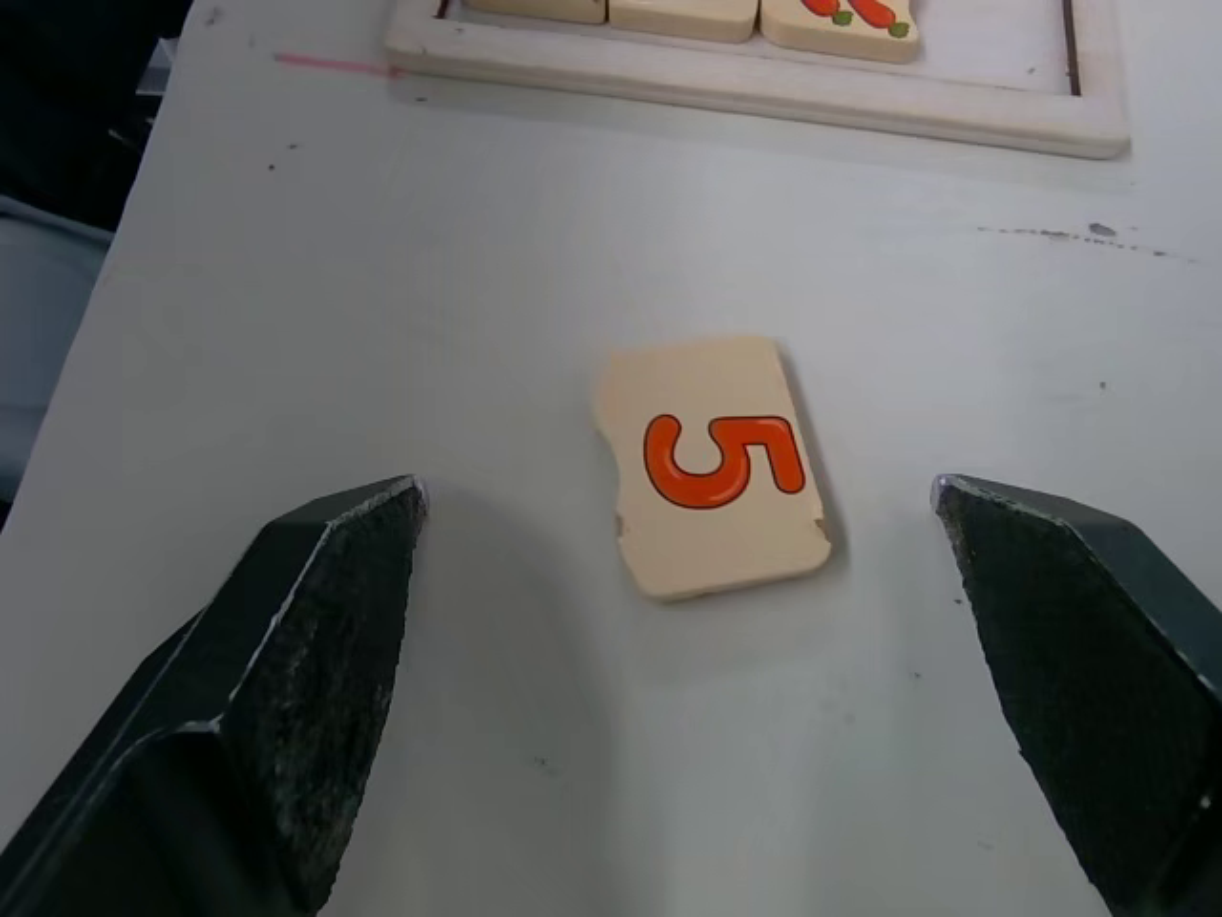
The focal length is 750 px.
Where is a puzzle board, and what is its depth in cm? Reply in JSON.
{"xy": [1003, 77], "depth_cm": 13.1}
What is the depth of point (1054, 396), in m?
0.111
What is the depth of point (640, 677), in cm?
9.6
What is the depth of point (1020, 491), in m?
0.094
